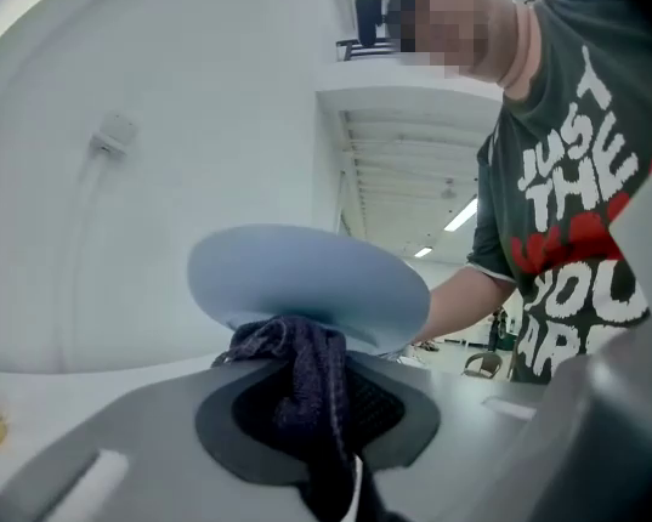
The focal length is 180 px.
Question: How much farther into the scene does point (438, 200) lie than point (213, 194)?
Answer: about 2108 mm

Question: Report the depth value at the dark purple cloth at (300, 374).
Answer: about 86 mm

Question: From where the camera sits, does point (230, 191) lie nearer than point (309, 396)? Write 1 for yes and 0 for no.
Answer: 0

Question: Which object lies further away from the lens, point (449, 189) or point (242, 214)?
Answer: point (449, 189)

